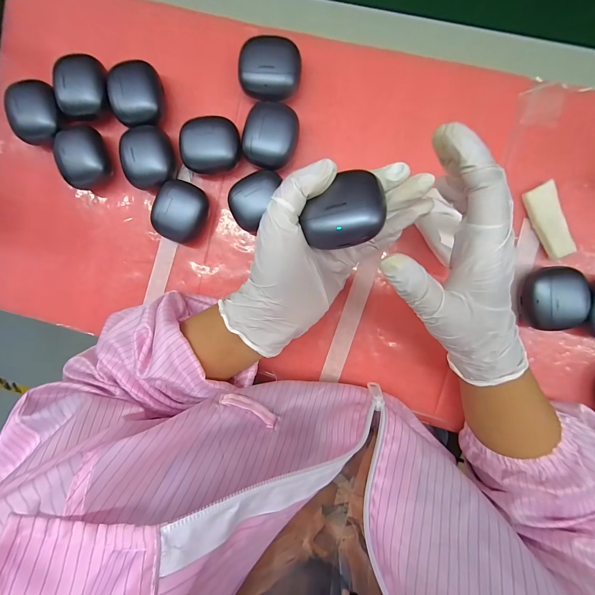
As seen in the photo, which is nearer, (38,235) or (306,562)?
(306,562)

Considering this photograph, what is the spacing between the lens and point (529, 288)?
266 millimetres

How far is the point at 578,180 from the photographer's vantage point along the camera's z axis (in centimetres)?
27.2

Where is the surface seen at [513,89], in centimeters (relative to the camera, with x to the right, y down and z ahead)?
(19.7, -19.0, 26.7)

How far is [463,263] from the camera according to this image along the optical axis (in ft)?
0.59

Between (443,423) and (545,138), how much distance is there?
29.2 cm

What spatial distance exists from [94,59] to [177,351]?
0.30 meters

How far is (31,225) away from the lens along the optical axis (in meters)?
0.32

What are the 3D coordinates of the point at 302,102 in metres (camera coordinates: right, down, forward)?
(0.005, -0.186, 0.279)

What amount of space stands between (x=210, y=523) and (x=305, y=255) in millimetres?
149

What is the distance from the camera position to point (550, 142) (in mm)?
275

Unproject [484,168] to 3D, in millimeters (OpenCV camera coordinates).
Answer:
(104, -71, 162)

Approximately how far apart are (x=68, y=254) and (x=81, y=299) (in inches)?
2.00

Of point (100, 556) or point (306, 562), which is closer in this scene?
point (100, 556)

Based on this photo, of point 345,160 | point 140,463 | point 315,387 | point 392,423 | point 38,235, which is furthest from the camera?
point 38,235

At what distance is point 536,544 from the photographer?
0.23 meters

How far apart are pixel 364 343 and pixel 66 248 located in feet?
1.10

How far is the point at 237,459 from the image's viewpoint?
0.19 metres

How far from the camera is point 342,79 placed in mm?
282

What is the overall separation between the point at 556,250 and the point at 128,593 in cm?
37.3

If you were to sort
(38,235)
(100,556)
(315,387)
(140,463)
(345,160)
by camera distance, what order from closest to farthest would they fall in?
1. (100,556)
2. (140,463)
3. (315,387)
4. (345,160)
5. (38,235)

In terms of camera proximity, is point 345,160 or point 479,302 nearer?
point 479,302

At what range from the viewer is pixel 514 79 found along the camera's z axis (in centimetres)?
26.8
